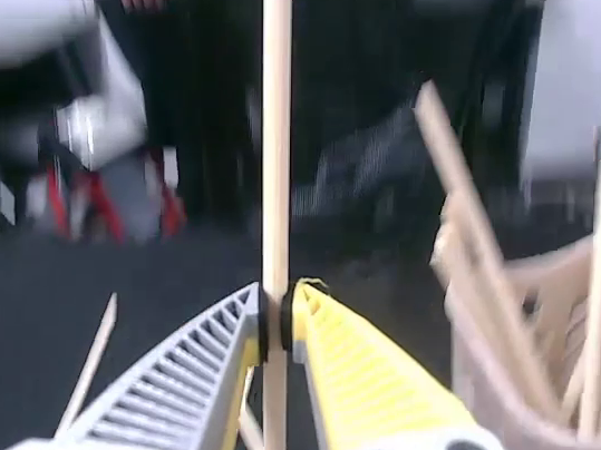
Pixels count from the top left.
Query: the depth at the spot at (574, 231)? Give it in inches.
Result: I'd estimate 18.0 inches.
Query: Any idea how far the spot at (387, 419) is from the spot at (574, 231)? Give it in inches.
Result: Around 17.3 inches, point to point.
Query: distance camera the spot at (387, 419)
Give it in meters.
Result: Around 0.085 meters.
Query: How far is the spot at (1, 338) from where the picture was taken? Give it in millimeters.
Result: Maybe 436 millimeters.
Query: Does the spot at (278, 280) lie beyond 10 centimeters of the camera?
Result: Yep.
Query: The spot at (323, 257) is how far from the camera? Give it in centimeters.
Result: It's 46.8 centimeters away.
